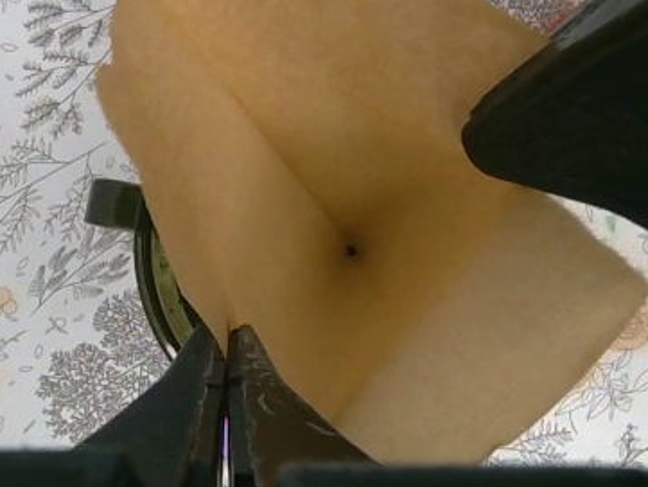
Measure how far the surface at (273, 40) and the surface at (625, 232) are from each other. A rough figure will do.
316 millimeters or so.
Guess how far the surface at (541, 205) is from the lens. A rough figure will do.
155 millimeters from the camera.
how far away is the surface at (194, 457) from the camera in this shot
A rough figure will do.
About 76 millimeters.
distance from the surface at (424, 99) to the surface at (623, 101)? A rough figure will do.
I get 44 millimeters.
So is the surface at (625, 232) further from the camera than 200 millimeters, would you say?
Yes.
